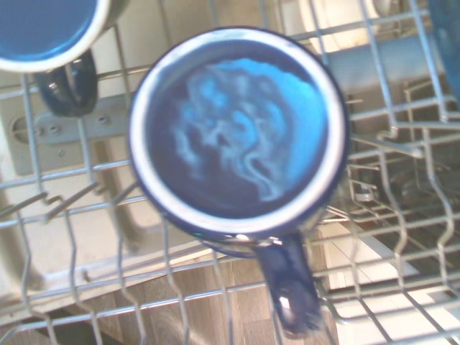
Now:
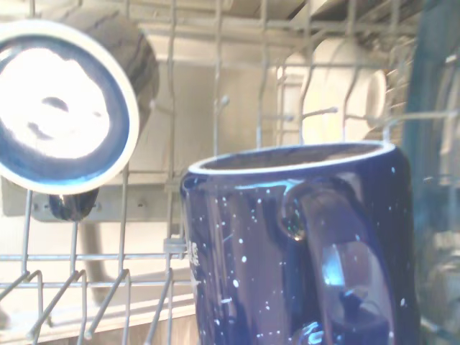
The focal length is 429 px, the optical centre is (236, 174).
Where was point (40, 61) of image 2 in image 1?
out of view
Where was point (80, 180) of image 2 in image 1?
[63, 48]
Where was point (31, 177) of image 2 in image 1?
[9, 52]
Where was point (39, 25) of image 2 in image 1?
out of view
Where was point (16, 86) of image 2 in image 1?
out of view
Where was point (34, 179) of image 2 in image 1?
[12, 54]
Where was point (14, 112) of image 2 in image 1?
out of view
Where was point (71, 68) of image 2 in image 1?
out of view
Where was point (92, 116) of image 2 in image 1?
out of view
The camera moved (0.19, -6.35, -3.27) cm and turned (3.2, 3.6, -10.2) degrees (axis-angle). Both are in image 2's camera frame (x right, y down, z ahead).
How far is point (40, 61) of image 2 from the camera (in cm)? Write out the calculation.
Same point in image 1: out of view, so can't triangulate
Estimated depth ≈ 20.8 cm
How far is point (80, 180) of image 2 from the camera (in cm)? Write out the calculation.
Same point in image 1: (63, 48)
Lens distortion: small
With the camera's turn undone = (63, 48) rotated by (-3.2, -3.6, 10.2) degrees = (58, 40)
Disparity in y = 40 - 180 = -140 px
Pixels from centre = 40 - 174 = -134 px
Depth = (focal length × move down - pixels from centre × move ahead) / disparity = (429 × (-6.35) - (-134) × (-3.27)) / (-140) = (-2724.15 - 438.18) / (-140) = -3162.33 / (-140) = 22.6 cm
